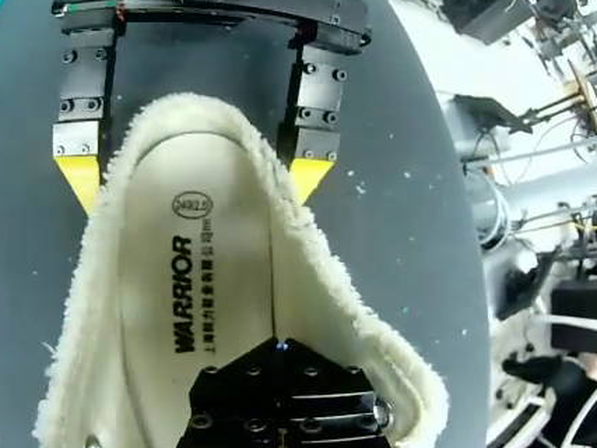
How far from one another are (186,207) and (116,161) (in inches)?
1.45

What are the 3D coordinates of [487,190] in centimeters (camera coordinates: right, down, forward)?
(59.0, -11.2, 78.7)

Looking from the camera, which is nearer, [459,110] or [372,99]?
[372,99]

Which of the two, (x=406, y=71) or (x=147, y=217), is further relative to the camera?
(x=406, y=71)

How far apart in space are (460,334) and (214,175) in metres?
0.199

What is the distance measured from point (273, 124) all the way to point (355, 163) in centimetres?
5.5

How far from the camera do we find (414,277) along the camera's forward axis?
178 mm

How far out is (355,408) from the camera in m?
0.069

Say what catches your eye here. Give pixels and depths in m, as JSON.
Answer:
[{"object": "insole", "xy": [196, 299], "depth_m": 0.117}]

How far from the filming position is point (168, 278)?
11.5 cm

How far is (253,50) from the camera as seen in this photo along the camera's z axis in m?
0.169

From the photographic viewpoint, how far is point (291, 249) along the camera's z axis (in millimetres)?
111

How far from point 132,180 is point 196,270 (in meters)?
0.048

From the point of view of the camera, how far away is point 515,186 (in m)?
0.778

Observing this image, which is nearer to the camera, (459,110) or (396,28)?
(396,28)

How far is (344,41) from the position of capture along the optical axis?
0.341 ft

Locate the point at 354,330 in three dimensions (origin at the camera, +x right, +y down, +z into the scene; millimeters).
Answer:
(18, 34, 90)

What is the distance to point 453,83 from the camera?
1.378 m
